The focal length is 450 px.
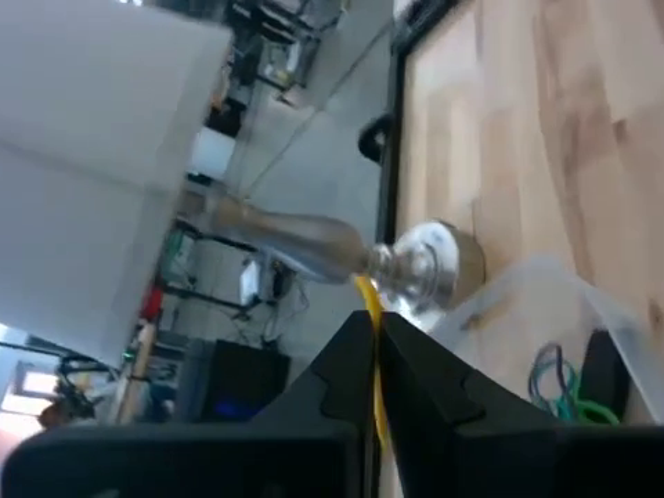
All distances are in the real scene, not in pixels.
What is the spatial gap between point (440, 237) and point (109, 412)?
113.54 inches

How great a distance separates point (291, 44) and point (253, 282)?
260.1cm

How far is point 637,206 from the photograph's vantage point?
30.2 cm

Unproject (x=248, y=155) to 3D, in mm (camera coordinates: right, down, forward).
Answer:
(-993, -1109, 5344)

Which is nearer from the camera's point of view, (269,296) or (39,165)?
(39,165)

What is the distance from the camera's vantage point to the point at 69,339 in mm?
262

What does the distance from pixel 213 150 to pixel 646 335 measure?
5137 mm

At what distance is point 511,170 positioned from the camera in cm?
41.8

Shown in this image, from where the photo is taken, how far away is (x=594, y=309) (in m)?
0.306

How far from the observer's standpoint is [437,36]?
62.2 cm

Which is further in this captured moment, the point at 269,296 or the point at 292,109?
the point at 292,109

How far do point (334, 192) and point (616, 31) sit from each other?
2.596 metres

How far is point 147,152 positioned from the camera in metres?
0.221

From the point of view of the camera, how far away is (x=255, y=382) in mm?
2643

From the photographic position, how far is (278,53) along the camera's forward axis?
4.633 m

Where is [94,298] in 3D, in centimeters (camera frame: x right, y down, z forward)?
(-12.6, 2.6, 23.8)

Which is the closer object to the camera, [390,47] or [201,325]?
[390,47]
